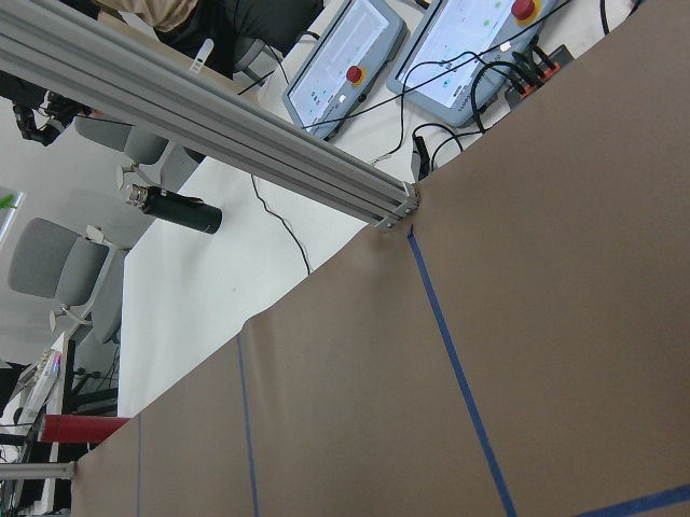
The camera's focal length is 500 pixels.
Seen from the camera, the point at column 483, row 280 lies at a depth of 54cm.
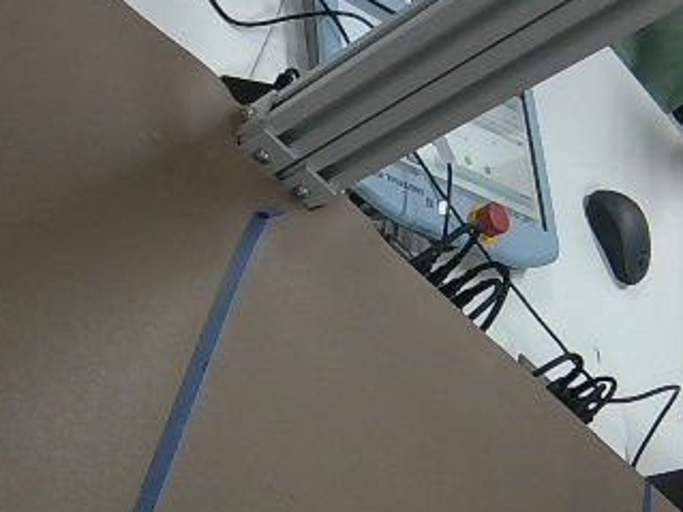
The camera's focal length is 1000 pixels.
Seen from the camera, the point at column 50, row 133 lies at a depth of 47cm.
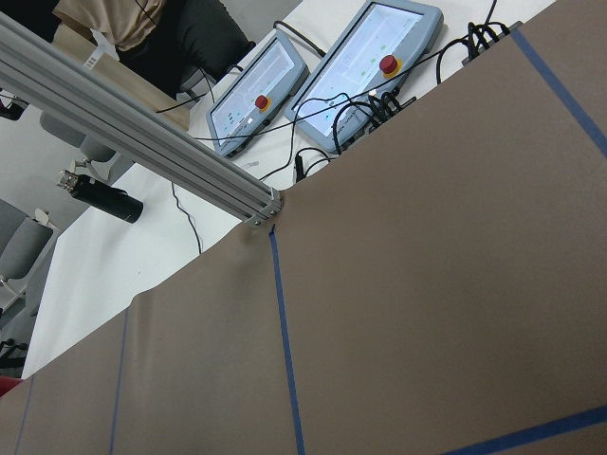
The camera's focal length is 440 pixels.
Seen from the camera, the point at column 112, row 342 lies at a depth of 85cm.
